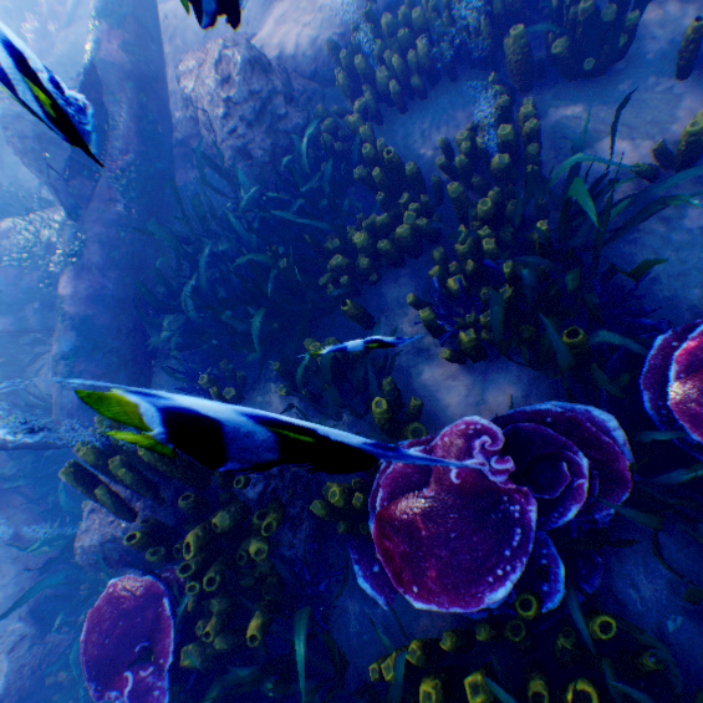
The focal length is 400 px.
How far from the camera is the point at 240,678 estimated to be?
2.82m

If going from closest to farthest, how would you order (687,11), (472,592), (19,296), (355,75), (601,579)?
(472,592)
(601,579)
(687,11)
(355,75)
(19,296)

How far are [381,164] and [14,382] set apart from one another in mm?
4888

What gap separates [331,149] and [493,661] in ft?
17.8

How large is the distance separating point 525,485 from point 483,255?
233cm

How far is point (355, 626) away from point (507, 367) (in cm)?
250

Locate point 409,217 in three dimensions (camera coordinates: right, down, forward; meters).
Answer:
(0.61, -1.41, 4.25)

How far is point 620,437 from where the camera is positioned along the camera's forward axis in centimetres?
257

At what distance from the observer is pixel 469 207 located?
3860 mm

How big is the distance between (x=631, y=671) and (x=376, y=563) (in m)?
1.66

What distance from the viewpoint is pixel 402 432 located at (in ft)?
11.2

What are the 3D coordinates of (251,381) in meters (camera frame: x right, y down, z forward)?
(-1.27, 0.39, 5.04)

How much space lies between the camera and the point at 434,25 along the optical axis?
16.3 feet

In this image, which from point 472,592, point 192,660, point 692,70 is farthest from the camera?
point 692,70

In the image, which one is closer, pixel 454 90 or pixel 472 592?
pixel 472 592

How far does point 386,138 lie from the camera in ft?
17.8

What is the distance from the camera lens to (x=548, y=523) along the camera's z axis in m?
2.35

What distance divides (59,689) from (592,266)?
28.0 ft

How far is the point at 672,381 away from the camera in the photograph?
257cm

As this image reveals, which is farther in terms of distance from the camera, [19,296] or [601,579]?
[19,296]

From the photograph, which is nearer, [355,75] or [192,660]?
[192,660]

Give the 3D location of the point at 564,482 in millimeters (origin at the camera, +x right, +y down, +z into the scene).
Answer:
(1286, 794, 2395)

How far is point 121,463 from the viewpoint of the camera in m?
3.28
